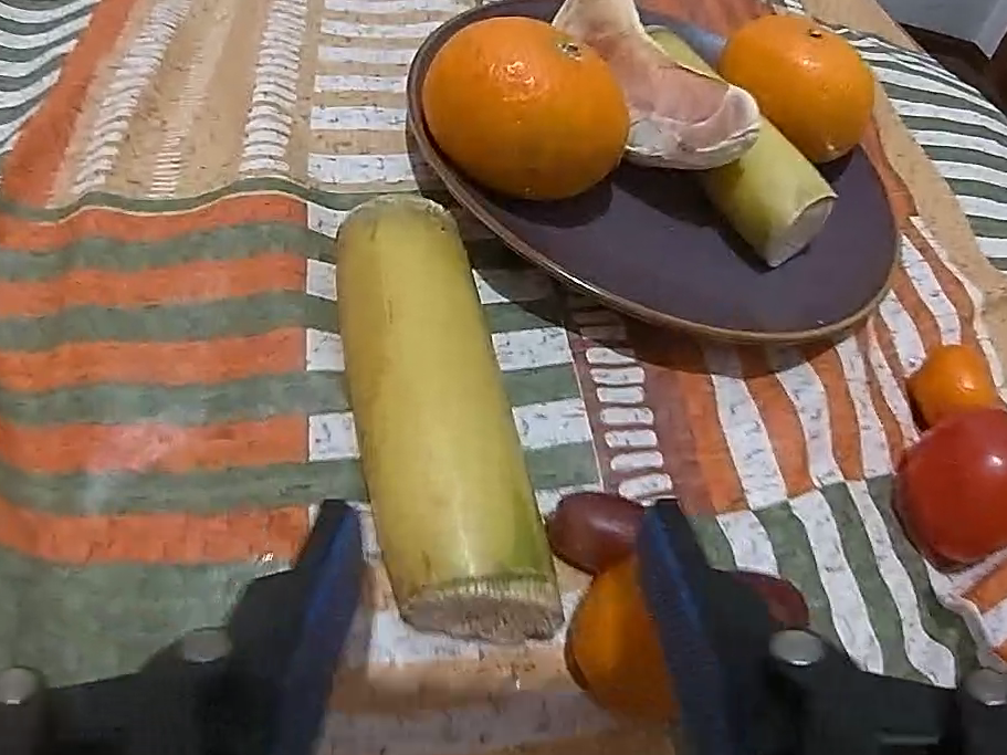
Swinging the camera to the right, is the red tomato at x=973, y=481 lost from view earlier or later than the middle of the current shot?
later
If this image were displayed mirrored, would the red tomato at x=973, y=481 show up on the right or left half?
left
